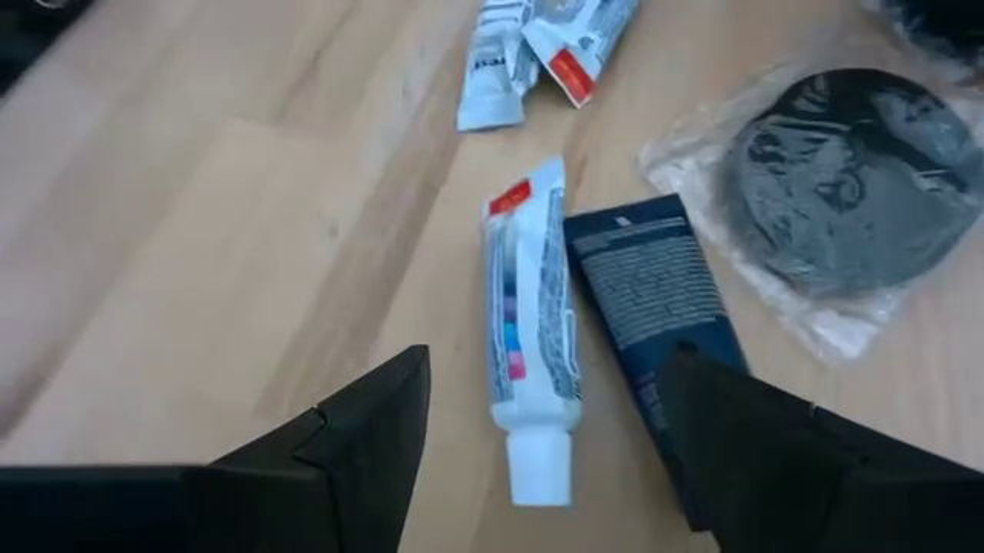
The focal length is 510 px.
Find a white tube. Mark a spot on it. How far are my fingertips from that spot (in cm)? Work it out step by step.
Where the fingertips would meet: at (542, 366), depth ≈ 10.9 cm
White tube: at (534, 375), depth ≈ 13.6 cm
Forward = object depth − fingertip depth = 13.6 − 10.9 = 2.7 cm
Right of the fingertips ≈ 0.1 cm
Down from the fingertips ≈ 0.7 cm
Distance = √(forward² + right² + down²) = √(2.7² + 0.1² + 0.7²) = 2.8 cm
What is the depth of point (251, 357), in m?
0.15
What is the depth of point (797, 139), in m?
0.18
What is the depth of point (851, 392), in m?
0.15
